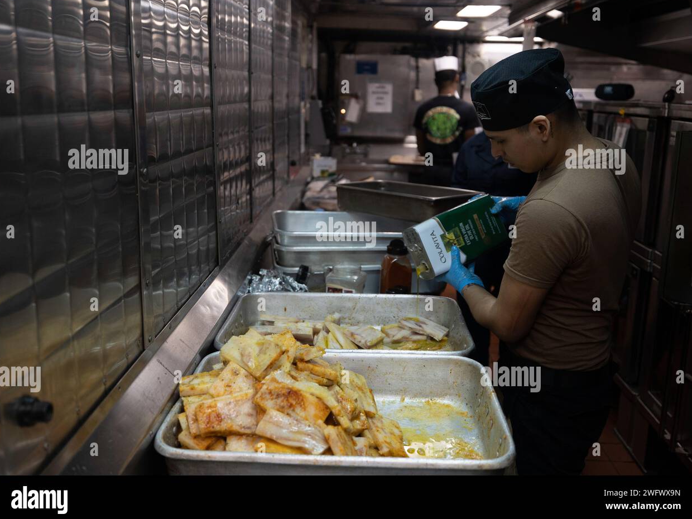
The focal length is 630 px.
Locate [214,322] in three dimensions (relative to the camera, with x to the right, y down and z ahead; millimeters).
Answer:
(-447, 215, 2133)

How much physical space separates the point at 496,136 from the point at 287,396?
960 millimetres

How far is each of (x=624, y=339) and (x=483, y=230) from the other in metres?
1.93

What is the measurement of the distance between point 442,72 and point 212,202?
12.9 feet

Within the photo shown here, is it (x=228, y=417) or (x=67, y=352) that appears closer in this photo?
(x=67, y=352)

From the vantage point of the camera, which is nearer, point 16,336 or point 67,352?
point 16,336

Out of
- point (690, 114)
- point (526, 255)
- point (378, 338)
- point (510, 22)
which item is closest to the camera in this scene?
point (526, 255)

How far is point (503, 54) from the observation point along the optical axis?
7667 millimetres

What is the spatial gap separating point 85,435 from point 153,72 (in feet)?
3.03

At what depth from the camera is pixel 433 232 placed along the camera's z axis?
7.32 feet

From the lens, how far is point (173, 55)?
1834mm

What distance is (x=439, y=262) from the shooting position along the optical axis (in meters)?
2.23

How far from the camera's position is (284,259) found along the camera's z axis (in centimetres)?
290

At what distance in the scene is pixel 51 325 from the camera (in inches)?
43.3

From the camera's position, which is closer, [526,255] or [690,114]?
[526,255]

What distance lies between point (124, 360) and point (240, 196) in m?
1.62

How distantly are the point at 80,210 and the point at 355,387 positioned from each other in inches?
33.6

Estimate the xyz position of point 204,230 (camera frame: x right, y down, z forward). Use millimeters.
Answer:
(-516, -105, 2287)

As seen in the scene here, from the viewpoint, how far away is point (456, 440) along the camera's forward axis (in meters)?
1.68

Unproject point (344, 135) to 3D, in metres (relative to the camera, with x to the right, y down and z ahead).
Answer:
(-0.02, -1.54, 7.79)

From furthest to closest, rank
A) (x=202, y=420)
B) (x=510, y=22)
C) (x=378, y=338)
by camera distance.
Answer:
(x=510, y=22) → (x=378, y=338) → (x=202, y=420)

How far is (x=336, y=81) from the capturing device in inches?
302

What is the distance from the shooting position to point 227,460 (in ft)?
4.29
